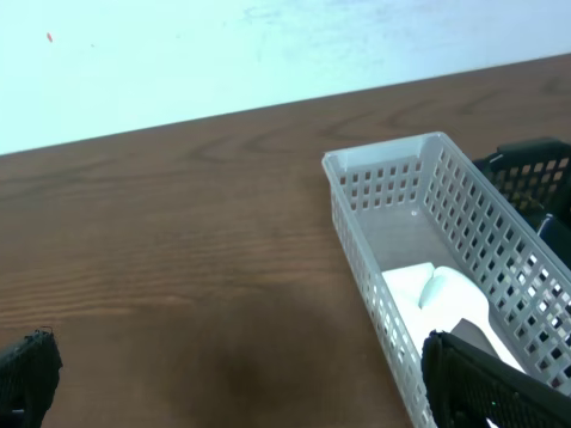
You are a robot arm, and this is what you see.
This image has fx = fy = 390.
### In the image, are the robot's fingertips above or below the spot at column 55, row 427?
Above.

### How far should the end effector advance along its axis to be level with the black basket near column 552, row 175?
10.8 inches.

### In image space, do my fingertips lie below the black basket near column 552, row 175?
Yes.

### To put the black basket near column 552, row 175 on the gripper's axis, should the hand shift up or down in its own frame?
Down.

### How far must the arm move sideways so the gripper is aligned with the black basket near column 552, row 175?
11.9 inches right.

